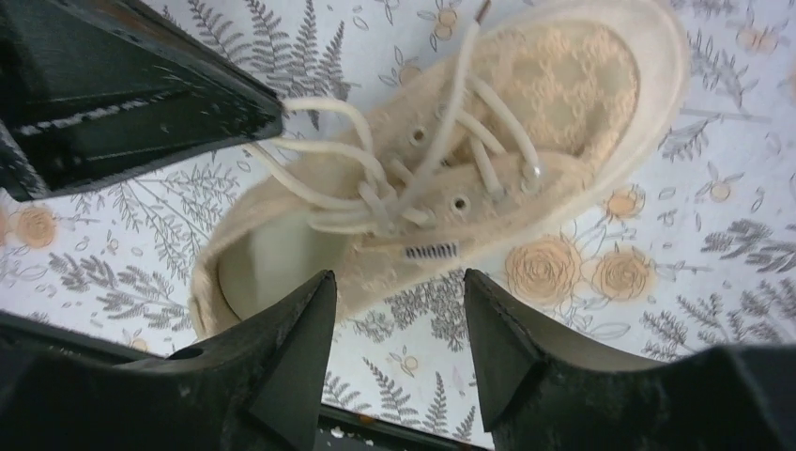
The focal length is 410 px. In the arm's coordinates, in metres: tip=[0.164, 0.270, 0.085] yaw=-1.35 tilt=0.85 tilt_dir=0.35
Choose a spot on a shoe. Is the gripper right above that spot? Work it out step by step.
Shoe: pixel (366, 225)
Where the gripper would land: (407, 272)
Error right in the image ~ -0.015 m
Error up in the image ~ 0.020 m
Image right, in the arm's axes = (cos(yaw), sin(yaw)) = (cos(-1.35), sin(-1.35)) = (0.219, -0.976)
Image up, in the arm's axes = (-sin(yaw), cos(yaw)) = (0.976, 0.219)
Move = error right * image right + error up * image up = -0.015 * (0.219, -0.976) + 0.020 * (0.976, 0.219) = (0.016, 0.019) m
Goal = tip + move = (0.164, 0.270) + (0.016, 0.019) = (0.180, 0.289) m
Distance to move = sqrt(0.016**2 + 0.019**2) = 0.025 m
Lined up (within 0.02 m)? 0.025 >= 0.02, so no
